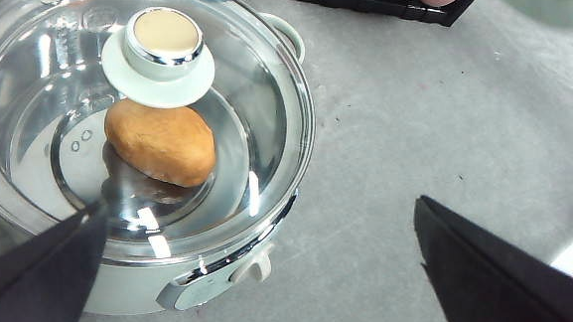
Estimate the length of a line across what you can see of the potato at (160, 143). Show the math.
Actual size ~ 8.4 cm
Endpoints: (107, 136), (214, 151)
Size in pixels = sqrt((214 - 107)**2 + (151 - 136)**2) = 108 px
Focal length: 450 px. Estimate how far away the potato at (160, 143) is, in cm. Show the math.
Depth = focal length * actual size / size in pixels = 450 * 8.4 / 108 = 35.0 cm
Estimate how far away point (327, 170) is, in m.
0.497
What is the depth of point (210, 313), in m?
0.377
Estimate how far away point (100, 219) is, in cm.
11.8
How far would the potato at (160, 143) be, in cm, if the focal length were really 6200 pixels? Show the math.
Depth = focal length * actual size / size in pixels = 6200 * 8.4 / 108 = 482.2 cm
